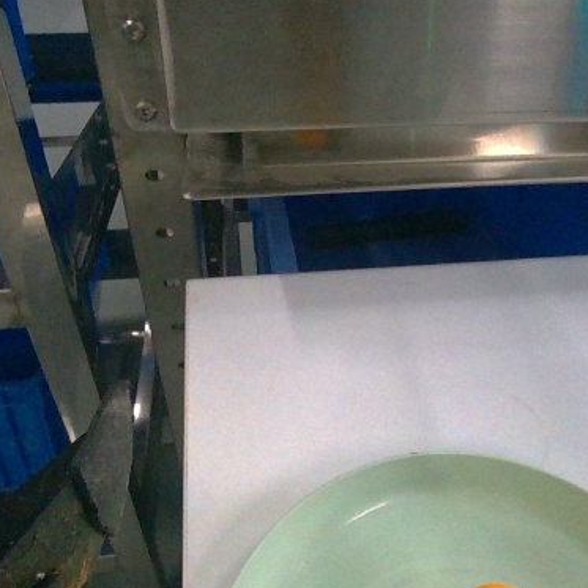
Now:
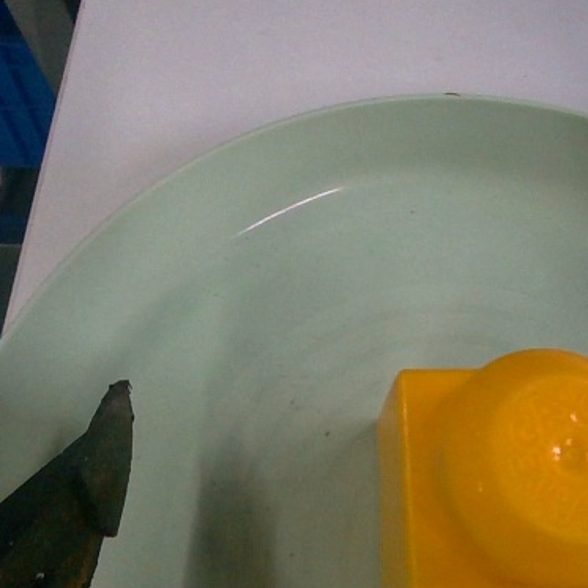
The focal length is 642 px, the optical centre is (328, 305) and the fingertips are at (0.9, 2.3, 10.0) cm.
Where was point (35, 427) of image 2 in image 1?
out of view
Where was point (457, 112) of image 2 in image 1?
[420, 463]
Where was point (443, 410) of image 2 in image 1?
out of view
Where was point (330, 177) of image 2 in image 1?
[359, 506]
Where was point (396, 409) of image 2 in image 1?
out of view
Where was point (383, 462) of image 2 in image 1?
out of view
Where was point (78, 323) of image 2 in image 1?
out of view
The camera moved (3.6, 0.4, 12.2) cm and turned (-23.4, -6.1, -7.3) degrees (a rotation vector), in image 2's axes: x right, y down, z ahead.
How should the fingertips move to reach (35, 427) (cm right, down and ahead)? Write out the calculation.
Match in image 1: out of view, so can't triangulate
Depth by eye ≈ 11.5 cm
Right of the camera = (x − centre x) × depth ÷ focal length = (35 − 328) × 11.5 ÷ 642 = -5.2 cm
Down from the camera = (y − centre y) × depth ÷ focal length = (427 − 305) × 11.5 ÷ 642 = 2.2 cm
From the fingertips = (right, down, depth) − fingertips = (-5.2, 2.2, 11.5) − (0.9, 2.3, 10.0) = (-6.1, -0.1, 1.5) cm
If I closed now, would that point be between the fingertips? no
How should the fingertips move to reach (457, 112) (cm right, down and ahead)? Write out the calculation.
Match in image 1: (420, 463)
Lens distortion: small
With the camera's turn undone = (420, 463) rotated by (23.4, 6.1, 7.3) degrees = (485, 213)
Disparity in y = 213 − 112 = 101 px
Pixels from centre = 213 − 305 = -92 px
Depth = (focal length × move down − pixels from centre × move ahead) ÷ disparity = (642 × 0.4 − (-92) × 12.2) ÷ 101 = (256.8 − (-1122.4)) ÷ 101 = 1379.2 ÷ 101 = 13.7 cm
Right of the camera = (x − centre x) × depth ÷ focal length = (457 − 328) × 13.7 ÷ 642 = 2.8 cm
Down from the camera = (y − centre y) × depth ÷ focal length = (112 − 305) × 13.7 ÷ 642 = -4.1 cm
From the fingertips = (right, down, depth) − fingertips = (2.8, -4.1, 13.7) − (0.9, 2.3, 10.0) = (1.9, -6.4, 3.7) cm
If I closed now, would that point be between the fingertips? no
